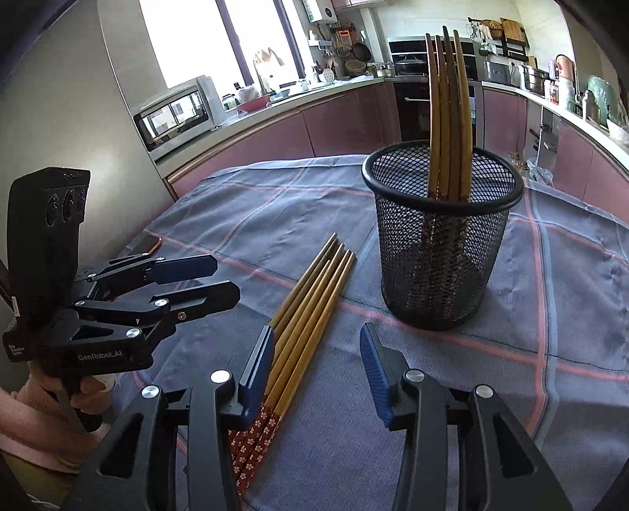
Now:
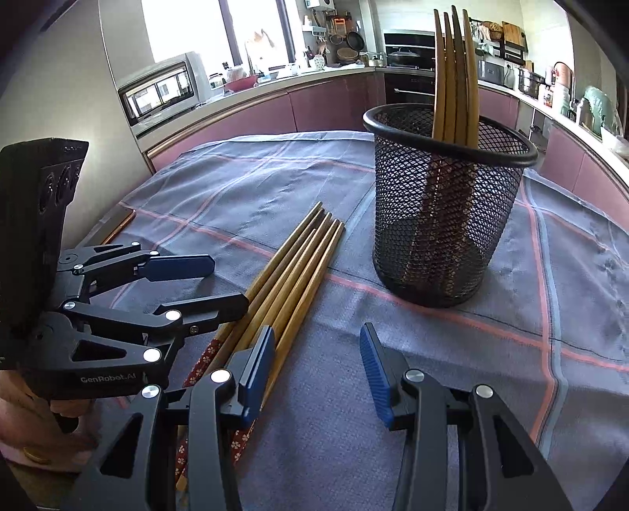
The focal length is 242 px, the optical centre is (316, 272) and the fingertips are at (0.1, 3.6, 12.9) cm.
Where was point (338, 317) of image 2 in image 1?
[349, 341]
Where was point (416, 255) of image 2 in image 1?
[417, 286]
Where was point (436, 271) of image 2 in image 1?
[435, 299]
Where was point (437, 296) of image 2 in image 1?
[437, 321]
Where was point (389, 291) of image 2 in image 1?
[395, 316]
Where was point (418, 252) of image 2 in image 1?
[419, 283]
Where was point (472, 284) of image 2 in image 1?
[469, 309]
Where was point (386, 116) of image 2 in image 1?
[385, 159]
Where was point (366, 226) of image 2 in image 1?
[376, 255]
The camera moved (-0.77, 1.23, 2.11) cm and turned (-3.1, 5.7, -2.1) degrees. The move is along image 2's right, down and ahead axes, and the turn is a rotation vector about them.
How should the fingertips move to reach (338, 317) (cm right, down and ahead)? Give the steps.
Match in image 1: (349, 341)
Lens distortion: too large to triangulate
Depth by eye ≈ 13.7 cm
Right of the camera = (x - centre x) × depth / focal length = (338 - 316) × 13.7 / 242 = 1.2 cm
Down from the camera = (y - centre y) × depth / focal length = (317 - 272) × 13.7 / 242 = 2.5 cm
From the fingertips = (right, down, depth) - fingertips = (1.2, 2.5, 13.7) - (0.1, 3.6, 12.9) = (1.1, -1.1, 0.8) cm
If I closed now, would that point be between the fingertips? maybe
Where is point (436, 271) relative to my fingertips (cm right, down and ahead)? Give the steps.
Match in image 1: (435, 299)
Lens distortion: small
Corrected for the turn = (435, 299) rotated by (3.1, -5.7, 2.1) degrees = (405, 289)
Shift in x = 405 - 436 = -31 px
Pixels from centre = 405 - 316 = 89 px
Depth = (focal length × move right - pixels from centre × move ahead) / shift = (242 × (-0.77) - 89 × 2.11) / (-31) = (-186.34 - 187.79) / (-31) = -374.13 / (-31) = 12.1 cm
Right of the camera ≈ 6.6 cm
Down from the camera ≈ 0.0 cm
From the fingertips = (right, down, depth) - fingertips = (6.6, 0.0, 12.1) - (0.1, 3.6, 12.9) = (6.5, -3.6, -0.8) cm
If I closed now, would that point be between the fingertips? no
